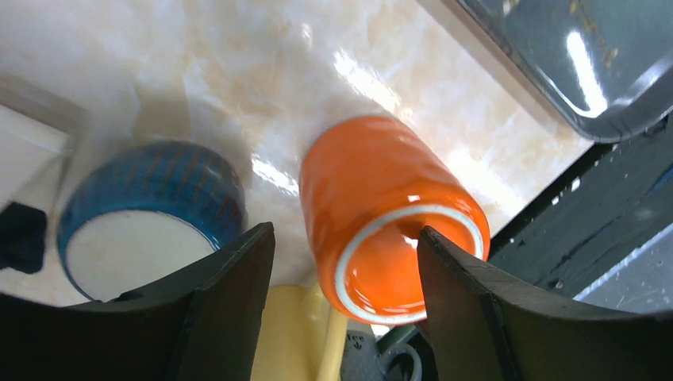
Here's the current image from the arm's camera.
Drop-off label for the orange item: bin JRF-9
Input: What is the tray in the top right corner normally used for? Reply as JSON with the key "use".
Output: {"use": "holding or carrying items"}
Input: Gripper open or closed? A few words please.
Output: Open, fingers apart
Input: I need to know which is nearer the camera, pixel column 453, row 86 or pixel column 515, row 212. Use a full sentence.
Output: Of pixel column 515, row 212 and pixel column 453, row 86, the one nearer the lens is pixel column 453, row 86.
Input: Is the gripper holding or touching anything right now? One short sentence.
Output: The fingers are around the near rim of the orange cup-like object, but I can't tell if they're touching it.
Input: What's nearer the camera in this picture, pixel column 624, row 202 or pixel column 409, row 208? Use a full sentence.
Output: Looking at pixel column 624, row 202 and pixel column 409, row 208, what sits nearer the lens is pixel column 409, row 208.
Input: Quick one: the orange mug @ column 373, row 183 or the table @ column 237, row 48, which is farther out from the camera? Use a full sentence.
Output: Of the pair the table @ column 237, row 48 and the orange mug @ column 373, row 183, the one farther out is the table.
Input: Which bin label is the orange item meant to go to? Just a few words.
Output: Bin JRF-9
